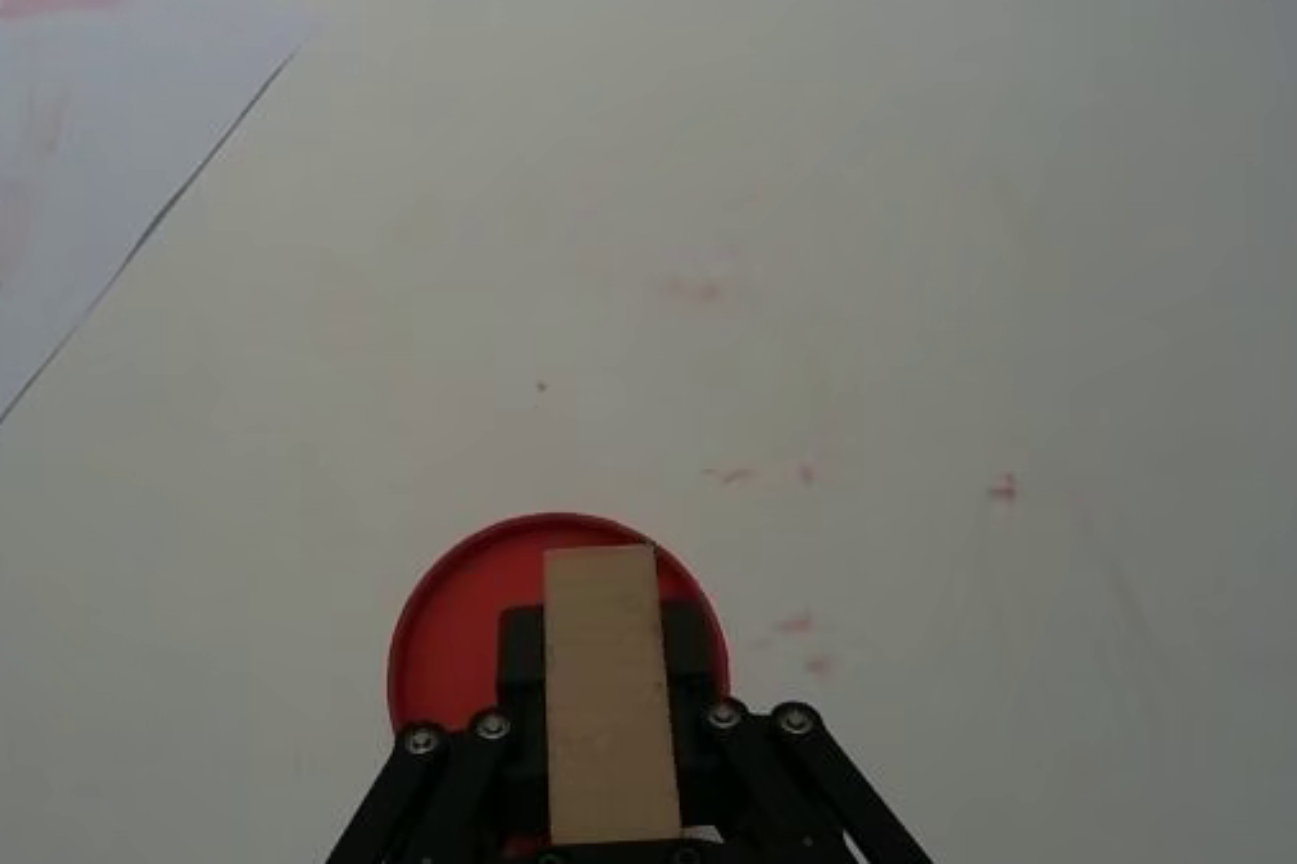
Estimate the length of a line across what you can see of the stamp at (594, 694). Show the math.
Physical span ≈ 1.7 cm
Edges: (546, 696), (667, 692)
Span in the image = sqrt((667 - 546)^2 + (696 - 692)^2) = 121 px
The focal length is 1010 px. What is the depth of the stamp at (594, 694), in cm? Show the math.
Distance = focal length * physical span / span in the image = 1010 * 1.7 / 121 = 14.2 cm
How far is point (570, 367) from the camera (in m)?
0.246
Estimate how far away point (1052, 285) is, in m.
0.260
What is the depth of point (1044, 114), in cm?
29.1
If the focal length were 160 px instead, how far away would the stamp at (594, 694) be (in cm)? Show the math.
Distance = focal length * physical span / span in the image = 160 * 1.7 / 121 = 2.2 cm
